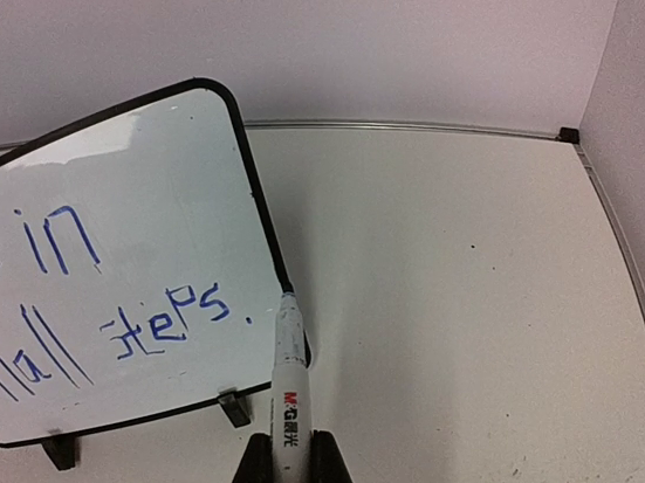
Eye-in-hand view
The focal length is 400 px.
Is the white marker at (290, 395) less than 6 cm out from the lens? no
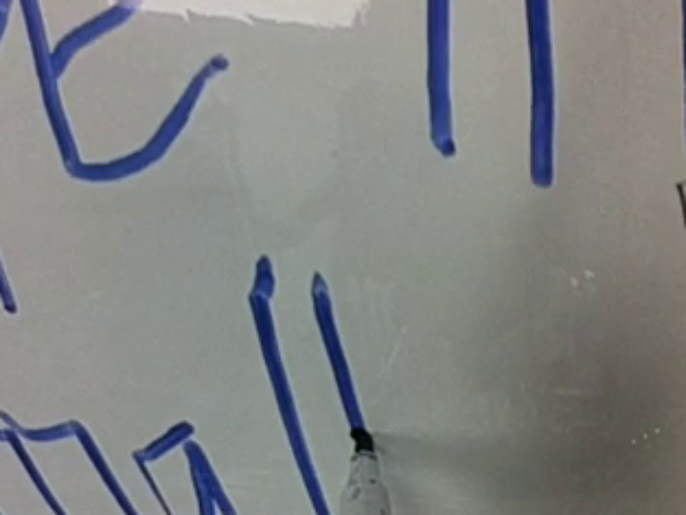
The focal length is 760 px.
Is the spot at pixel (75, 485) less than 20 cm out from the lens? yes
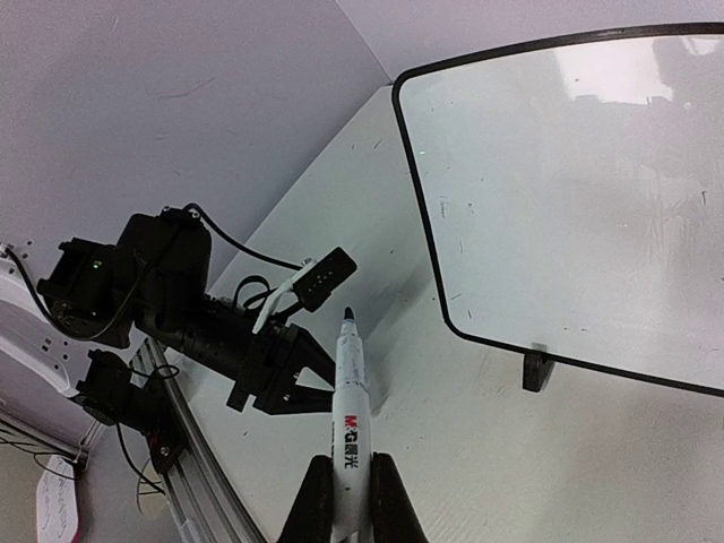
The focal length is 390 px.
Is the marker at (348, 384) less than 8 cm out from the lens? no
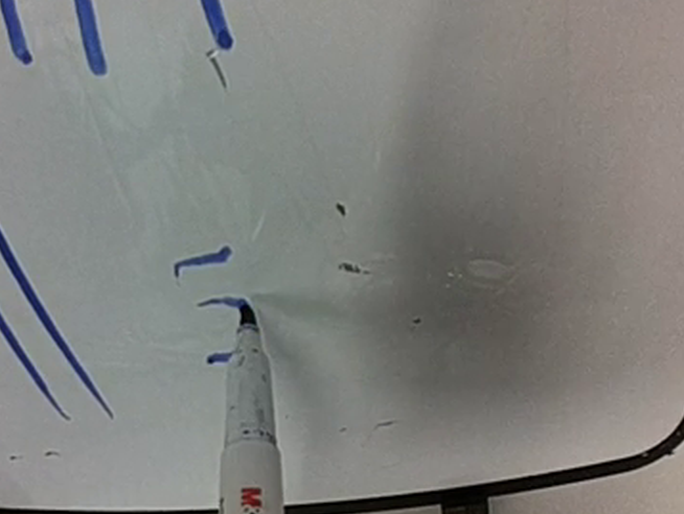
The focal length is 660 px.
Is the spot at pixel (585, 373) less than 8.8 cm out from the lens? no
